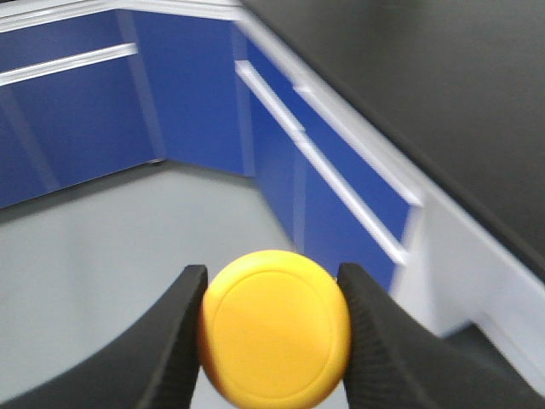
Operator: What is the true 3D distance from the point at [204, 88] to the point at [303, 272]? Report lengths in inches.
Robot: 51.5 inches.
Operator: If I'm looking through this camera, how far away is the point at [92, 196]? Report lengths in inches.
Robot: 63.1 inches.
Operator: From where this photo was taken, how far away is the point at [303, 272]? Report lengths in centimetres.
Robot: 10.0 centimetres.
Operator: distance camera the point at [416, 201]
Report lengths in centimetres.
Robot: 64.2 centimetres.
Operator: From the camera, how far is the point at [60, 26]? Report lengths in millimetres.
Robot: 1230 millimetres.
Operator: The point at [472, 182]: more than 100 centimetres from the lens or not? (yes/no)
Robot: No.
